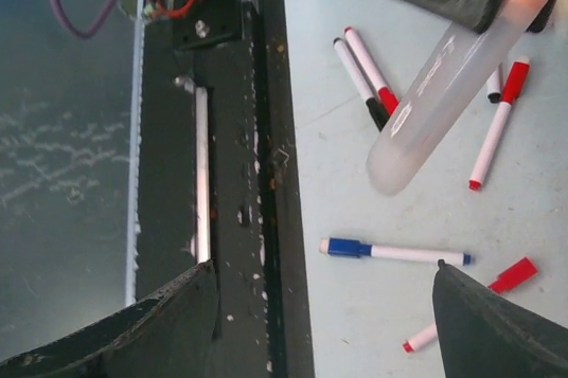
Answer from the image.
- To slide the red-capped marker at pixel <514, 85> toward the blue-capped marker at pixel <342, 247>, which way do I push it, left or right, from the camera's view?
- left
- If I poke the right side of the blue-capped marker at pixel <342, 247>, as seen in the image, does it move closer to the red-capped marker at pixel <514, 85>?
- no
